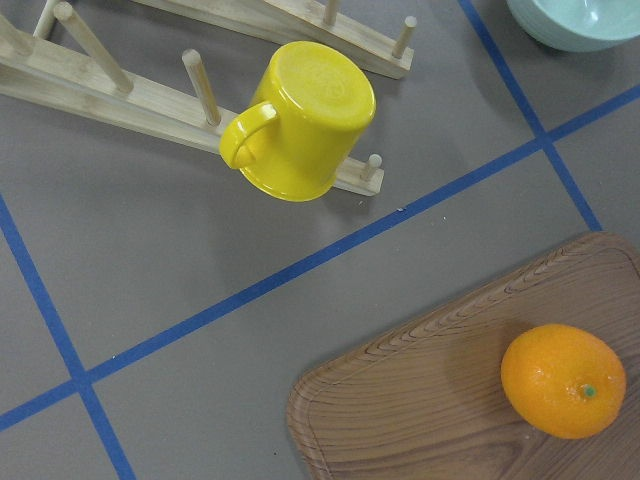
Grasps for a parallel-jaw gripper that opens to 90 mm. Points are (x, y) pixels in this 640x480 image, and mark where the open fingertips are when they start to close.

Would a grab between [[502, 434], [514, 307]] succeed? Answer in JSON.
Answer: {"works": false, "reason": "slips"}

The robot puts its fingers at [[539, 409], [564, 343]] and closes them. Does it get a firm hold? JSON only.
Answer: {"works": false, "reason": "too_narrow"}

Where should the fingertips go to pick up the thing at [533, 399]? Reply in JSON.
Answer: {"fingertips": [[541, 444], [567, 313]]}

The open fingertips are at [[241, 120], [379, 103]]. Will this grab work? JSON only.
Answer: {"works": false, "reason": "finger_hits_object"}

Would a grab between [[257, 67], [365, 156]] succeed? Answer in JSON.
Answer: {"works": true}

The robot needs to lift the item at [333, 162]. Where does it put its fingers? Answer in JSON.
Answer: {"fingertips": [[243, 82], [363, 165]]}

